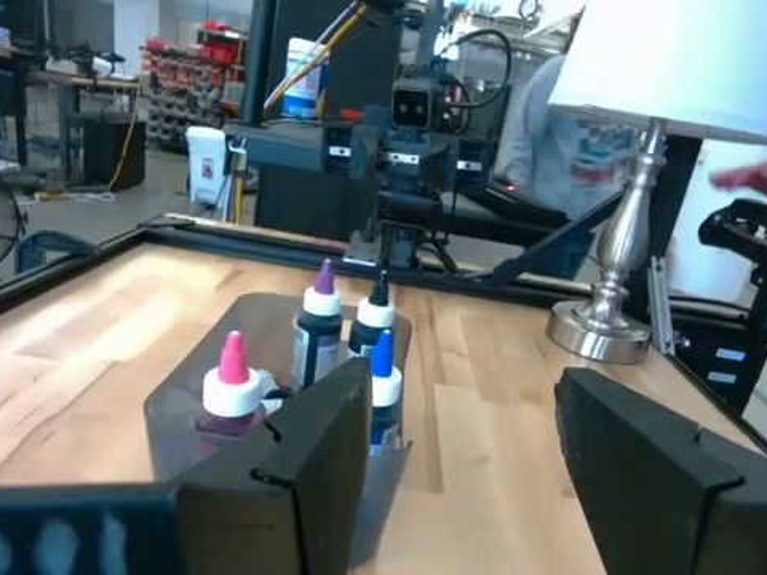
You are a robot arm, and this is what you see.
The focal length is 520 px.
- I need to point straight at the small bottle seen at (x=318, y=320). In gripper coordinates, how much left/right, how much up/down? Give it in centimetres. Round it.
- Left: 9 cm, down: 10 cm
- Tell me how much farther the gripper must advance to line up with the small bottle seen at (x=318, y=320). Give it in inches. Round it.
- 10 in
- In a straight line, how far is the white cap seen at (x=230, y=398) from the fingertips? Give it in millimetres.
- 187 mm
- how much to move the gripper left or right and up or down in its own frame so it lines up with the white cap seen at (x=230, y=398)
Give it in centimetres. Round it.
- Left: 11 cm, down: 8 cm
